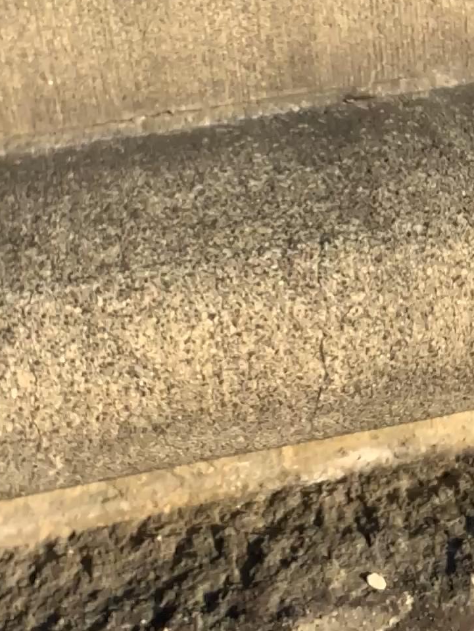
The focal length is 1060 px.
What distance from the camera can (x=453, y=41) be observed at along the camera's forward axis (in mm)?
850

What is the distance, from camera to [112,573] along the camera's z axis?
2.66ft

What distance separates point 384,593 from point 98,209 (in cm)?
35

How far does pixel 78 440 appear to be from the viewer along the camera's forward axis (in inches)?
26.2

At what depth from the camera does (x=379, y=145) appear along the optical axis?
0.78m

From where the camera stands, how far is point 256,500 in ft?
2.84

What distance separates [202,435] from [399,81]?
360 millimetres

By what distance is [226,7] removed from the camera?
80cm

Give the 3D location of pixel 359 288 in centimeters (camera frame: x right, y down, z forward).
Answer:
(8, -2, 67)

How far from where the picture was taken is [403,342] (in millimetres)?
672

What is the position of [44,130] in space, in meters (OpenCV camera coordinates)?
(-0.15, -0.15, 0.83)

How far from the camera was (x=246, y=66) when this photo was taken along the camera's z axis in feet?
2.74

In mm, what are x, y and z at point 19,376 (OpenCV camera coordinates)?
(-132, 37, 651)

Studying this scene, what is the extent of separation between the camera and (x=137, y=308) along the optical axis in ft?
2.18
